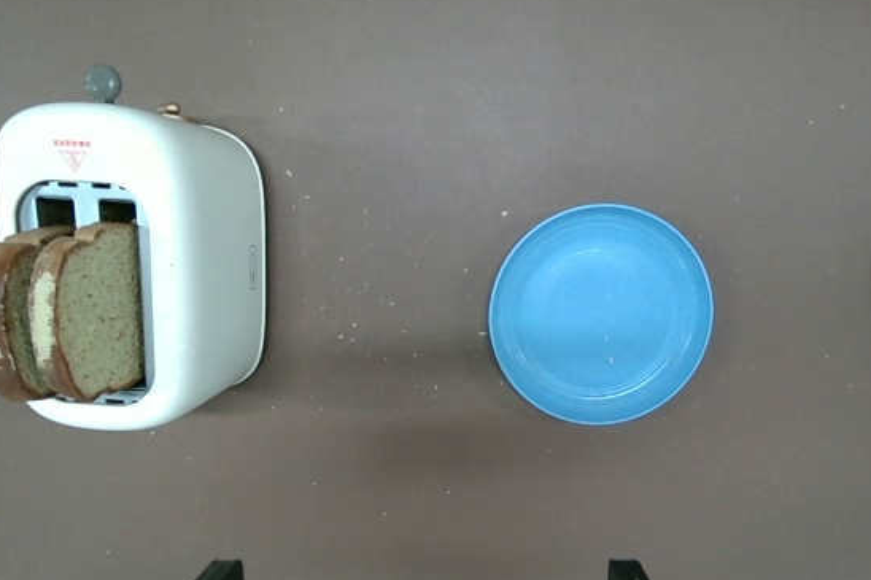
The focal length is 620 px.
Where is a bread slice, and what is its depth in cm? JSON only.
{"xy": [86, 277], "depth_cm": 36.6}
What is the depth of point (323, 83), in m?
0.531
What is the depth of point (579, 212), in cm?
53.2
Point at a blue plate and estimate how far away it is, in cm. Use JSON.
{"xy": [601, 299], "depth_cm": 56.0}
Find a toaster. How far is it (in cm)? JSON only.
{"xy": [78, 164], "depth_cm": 39.1}
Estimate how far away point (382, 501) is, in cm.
60.9
